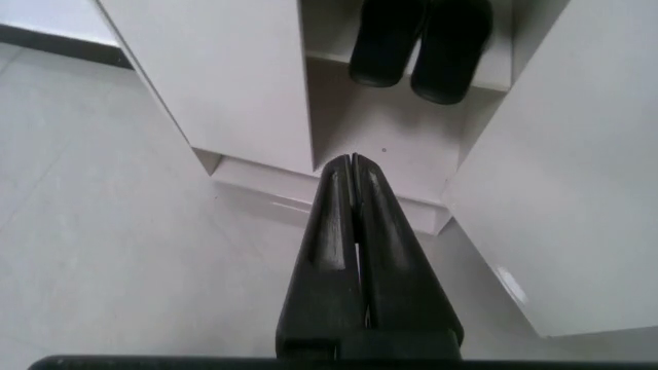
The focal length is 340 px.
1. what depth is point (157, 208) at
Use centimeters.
80.2 cm
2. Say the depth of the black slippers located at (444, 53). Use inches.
17.7 in
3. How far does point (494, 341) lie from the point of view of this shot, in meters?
0.626 m
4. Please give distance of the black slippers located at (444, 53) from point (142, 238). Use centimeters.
72.4 cm
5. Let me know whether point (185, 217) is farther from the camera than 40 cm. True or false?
true
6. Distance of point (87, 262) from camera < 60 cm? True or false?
false
